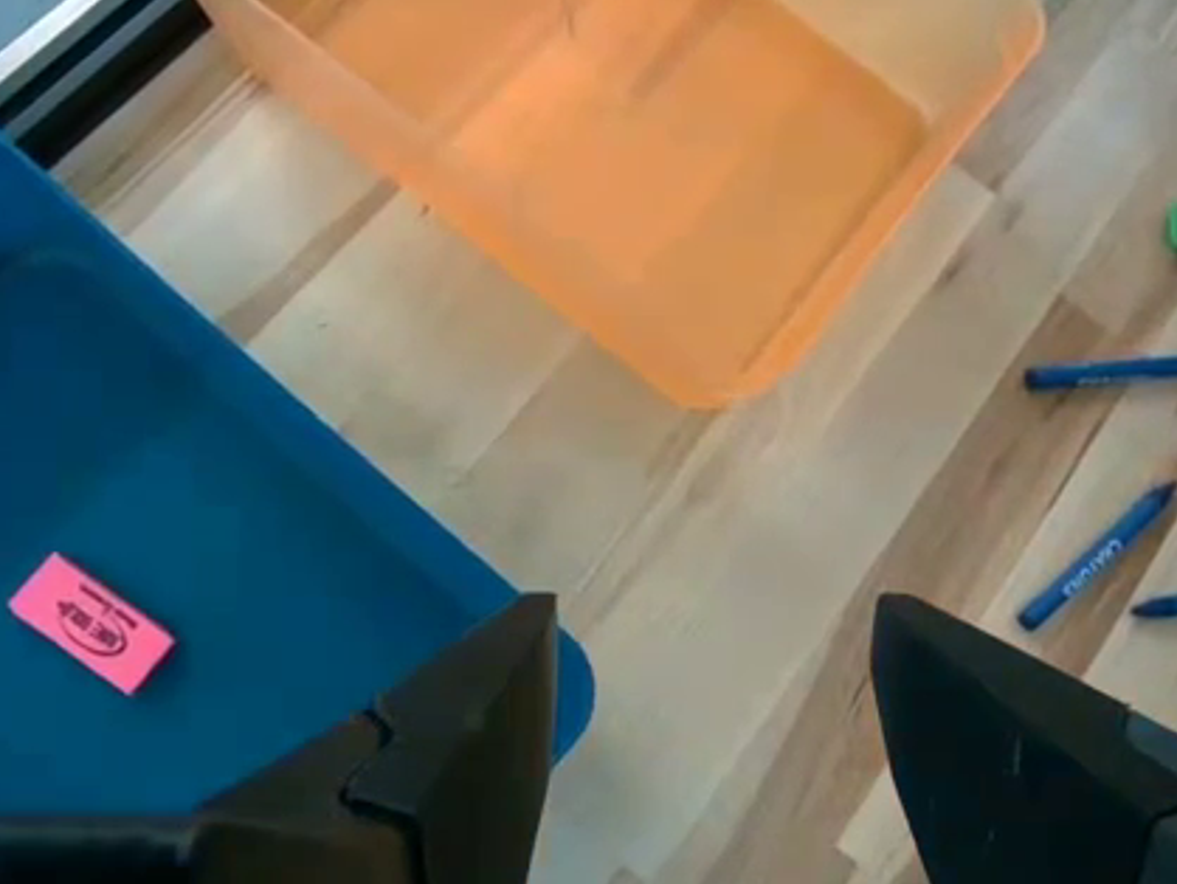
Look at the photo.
The estimated width of the pink eraser is 2.2 centimeters.
The actual length of the pink eraser is close to 5.0 centimeters.
The camera sees the pink eraser at a depth of 28.3 centimeters.
